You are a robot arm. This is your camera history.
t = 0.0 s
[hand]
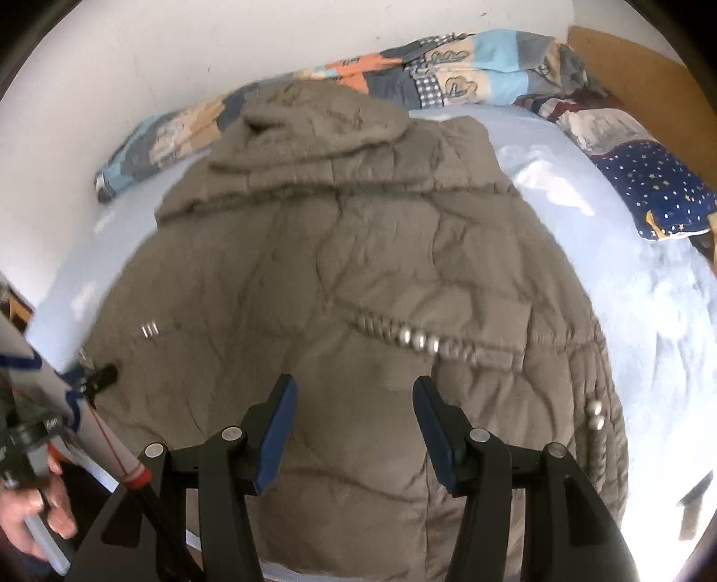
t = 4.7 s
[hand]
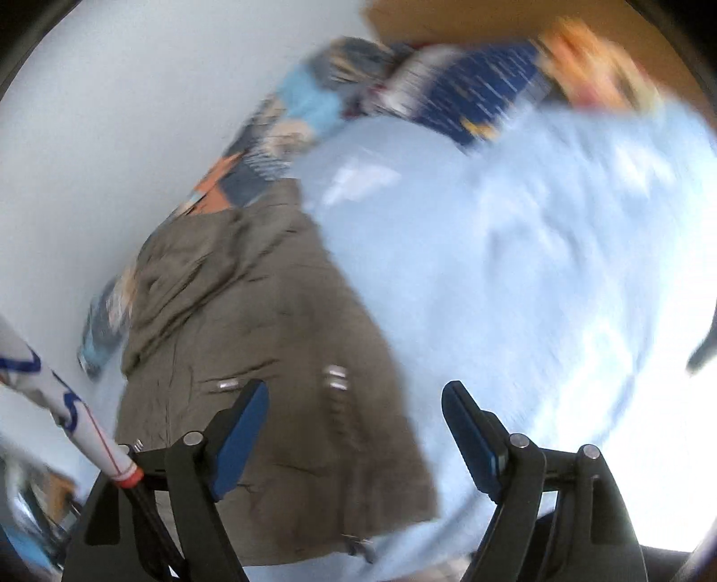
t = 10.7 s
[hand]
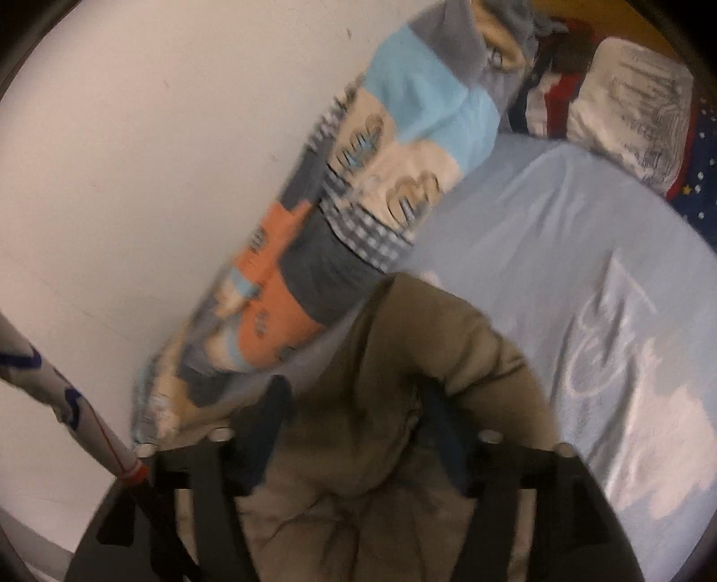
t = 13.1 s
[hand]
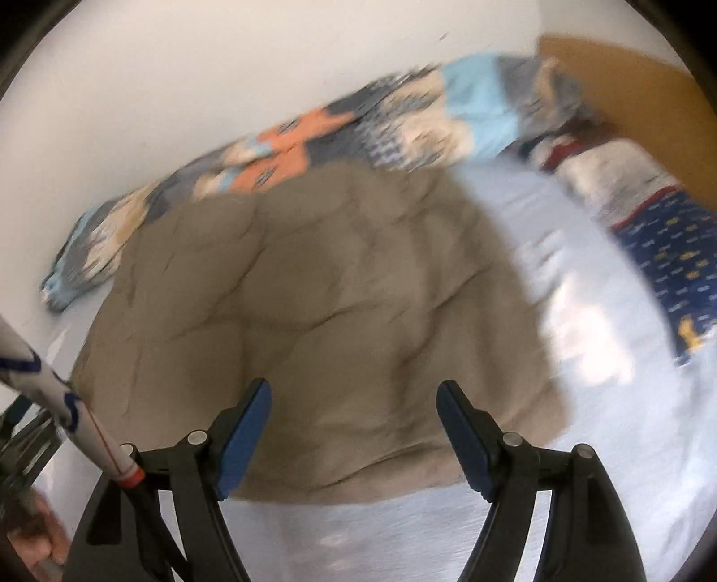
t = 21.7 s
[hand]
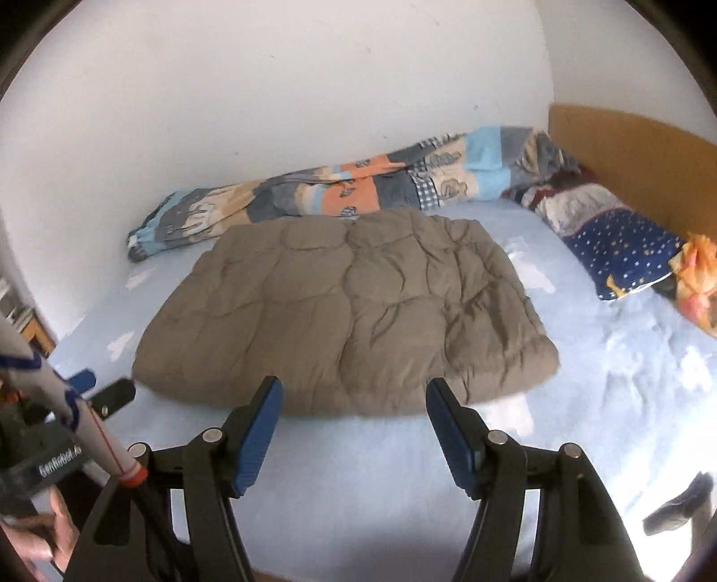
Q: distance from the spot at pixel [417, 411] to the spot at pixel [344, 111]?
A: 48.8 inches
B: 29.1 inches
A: A
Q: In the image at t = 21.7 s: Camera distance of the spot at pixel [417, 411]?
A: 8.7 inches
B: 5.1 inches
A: A
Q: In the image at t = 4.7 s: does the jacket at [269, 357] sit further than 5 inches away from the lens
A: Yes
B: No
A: A
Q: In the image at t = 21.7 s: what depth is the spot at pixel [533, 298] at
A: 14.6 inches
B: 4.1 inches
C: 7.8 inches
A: A
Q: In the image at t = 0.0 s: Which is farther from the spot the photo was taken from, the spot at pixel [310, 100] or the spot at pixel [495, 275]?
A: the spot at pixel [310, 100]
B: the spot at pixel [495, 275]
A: A
